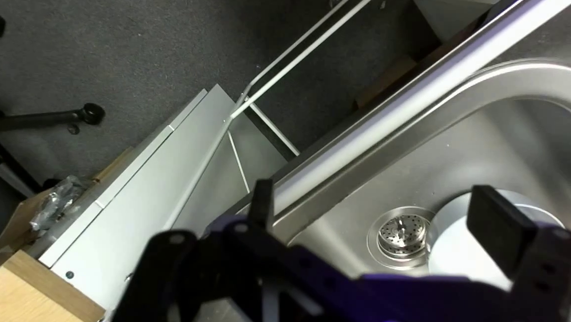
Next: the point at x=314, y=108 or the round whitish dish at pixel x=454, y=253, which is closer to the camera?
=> round whitish dish at pixel x=454, y=253
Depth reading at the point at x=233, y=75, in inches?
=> 49.4
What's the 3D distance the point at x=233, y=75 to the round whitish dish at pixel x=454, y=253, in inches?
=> 36.7
